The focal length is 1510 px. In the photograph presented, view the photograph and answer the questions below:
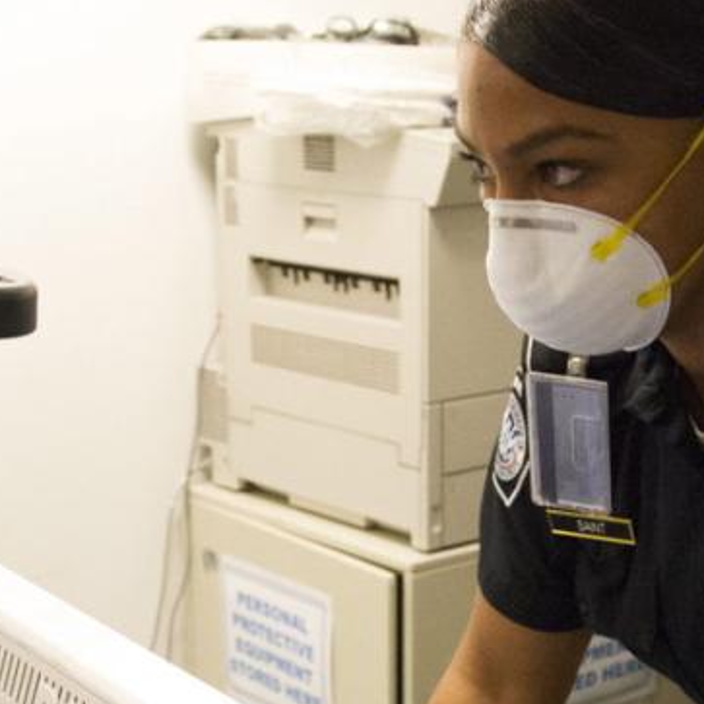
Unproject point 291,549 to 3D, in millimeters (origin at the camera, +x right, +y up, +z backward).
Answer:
(-93, -307, -2337)

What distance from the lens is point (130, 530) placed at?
2545mm

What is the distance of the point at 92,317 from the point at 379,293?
0.53 meters

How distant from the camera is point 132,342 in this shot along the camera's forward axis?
8.24 feet

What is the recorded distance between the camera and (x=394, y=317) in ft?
7.13

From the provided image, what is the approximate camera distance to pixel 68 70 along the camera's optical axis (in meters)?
2.39

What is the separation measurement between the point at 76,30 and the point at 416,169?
0.65m

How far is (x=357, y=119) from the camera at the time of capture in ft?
6.97

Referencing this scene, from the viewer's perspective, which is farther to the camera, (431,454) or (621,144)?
(431,454)

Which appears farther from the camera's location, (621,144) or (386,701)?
(386,701)

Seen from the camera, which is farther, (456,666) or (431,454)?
(431,454)

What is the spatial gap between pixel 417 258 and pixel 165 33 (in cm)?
68

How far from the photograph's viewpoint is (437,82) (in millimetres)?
2161

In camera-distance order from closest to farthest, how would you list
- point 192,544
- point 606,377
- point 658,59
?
point 658,59, point 606,377, point 192,544

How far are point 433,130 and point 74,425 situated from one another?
79cm

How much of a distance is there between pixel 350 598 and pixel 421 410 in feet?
1.05

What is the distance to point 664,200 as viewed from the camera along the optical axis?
3.57 ft

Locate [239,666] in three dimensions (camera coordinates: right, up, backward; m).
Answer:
(-0.19, -0.52, -2.49)

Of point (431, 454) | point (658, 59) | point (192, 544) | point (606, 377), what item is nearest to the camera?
point (658, 59)

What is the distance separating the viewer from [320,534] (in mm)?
2309

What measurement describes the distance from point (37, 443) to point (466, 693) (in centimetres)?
130

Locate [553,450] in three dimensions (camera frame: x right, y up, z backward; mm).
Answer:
(167, -82, -1247)

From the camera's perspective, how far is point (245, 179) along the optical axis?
94.0 inches
